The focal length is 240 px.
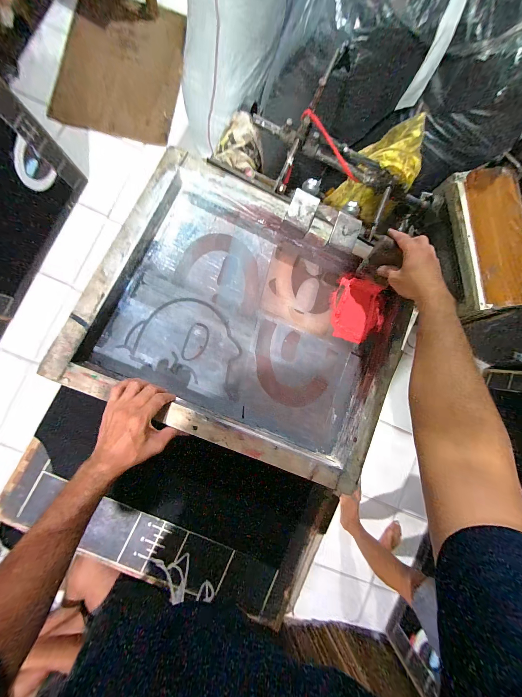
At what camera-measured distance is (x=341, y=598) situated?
1.27m

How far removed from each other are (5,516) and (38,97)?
210.8cm

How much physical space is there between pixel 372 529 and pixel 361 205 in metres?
1.38

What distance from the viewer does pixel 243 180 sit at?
1.586 feet

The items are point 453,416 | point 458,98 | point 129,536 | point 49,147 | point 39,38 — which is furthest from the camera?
point 39,38

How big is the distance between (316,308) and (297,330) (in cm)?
6.5

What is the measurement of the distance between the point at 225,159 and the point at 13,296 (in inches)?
50.70

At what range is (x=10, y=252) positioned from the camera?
111.3 cm

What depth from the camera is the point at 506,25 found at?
0.55m

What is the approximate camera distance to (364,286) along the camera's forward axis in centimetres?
52.4

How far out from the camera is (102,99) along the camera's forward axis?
1.23 m

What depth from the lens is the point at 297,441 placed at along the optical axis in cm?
47.1

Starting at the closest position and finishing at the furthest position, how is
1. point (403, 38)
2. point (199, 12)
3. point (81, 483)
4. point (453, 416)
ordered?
point (453, 416)
point (81, 483)
point (403, 38)
point (199, 12)

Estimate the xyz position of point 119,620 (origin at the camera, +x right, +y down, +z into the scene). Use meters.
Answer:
(-0.270, 0.518, 0.461)

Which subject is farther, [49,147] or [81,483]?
[49,147]

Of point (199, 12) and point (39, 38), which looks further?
point (39, 38)

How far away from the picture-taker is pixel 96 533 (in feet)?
1.52

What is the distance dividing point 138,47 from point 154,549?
2167 mm

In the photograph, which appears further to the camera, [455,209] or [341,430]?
[455,209]

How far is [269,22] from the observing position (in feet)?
2.73

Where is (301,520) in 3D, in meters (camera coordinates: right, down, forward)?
(0.087, 0.369, 0.519)

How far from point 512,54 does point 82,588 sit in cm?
230.3

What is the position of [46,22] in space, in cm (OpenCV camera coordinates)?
(-113.4, -171.9, 127.4)
